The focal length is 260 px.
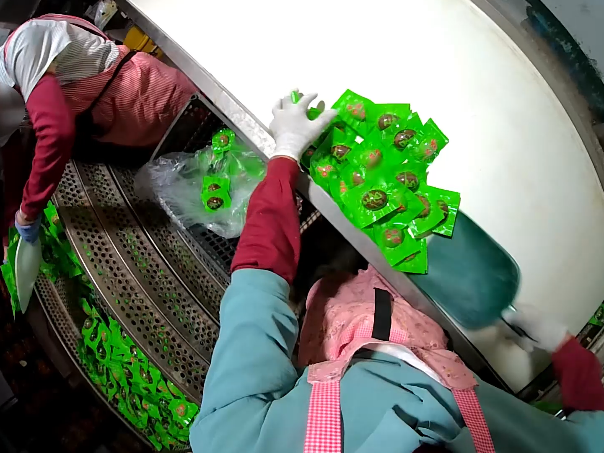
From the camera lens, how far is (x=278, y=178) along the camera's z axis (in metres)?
0.42

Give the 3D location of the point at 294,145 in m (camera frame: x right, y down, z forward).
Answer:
(-0.016, -0.143, 0.437)

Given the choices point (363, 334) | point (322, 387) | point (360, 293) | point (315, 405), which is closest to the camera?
point (315, 405)

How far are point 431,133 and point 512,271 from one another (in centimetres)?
31.8

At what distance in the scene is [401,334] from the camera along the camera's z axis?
0.38 meters

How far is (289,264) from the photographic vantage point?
40.4 cm

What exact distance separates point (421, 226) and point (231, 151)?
578mm

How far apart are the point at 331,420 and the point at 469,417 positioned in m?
0.13

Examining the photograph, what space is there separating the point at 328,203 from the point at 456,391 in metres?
0.39

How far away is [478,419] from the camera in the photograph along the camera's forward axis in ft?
0.46

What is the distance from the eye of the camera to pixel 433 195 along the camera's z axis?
48.3 centimetres

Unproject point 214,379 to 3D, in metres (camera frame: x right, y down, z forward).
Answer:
(-0.097, 0.161, 0.228)

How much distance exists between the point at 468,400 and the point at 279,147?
0.47 m

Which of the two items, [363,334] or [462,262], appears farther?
[462,262]

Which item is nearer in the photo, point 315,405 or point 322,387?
point 315,405

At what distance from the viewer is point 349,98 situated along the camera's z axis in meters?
0.47

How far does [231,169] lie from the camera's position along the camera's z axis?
772mm

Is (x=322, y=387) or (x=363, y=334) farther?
(x=363, y=334)

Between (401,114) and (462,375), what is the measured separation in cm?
47.5

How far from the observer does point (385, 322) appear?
40.1 cm

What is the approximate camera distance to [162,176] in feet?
2.16

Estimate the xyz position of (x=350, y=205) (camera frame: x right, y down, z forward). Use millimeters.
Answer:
(95, -42, 500)

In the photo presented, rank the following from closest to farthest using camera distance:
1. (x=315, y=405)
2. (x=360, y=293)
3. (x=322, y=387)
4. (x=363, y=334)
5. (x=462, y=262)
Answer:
1. (x=315, y=405)
2. (x=322, y=387)
3. (x=363, y=334)
4. (x=462, y=262)
5. (x=360, y=293)
